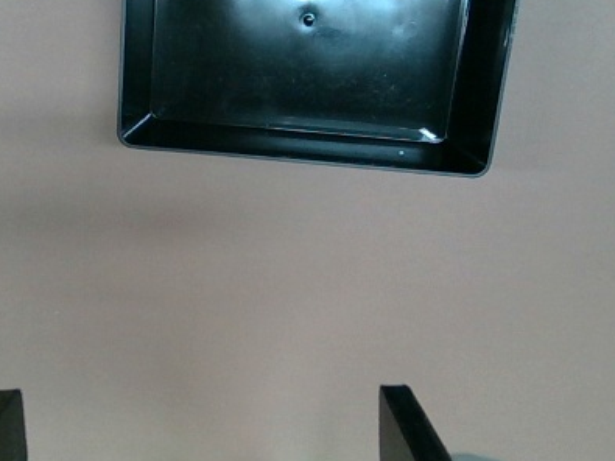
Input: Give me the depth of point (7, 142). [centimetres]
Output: 59.2 cm.
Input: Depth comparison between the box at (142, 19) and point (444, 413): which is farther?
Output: Point (444, 413).
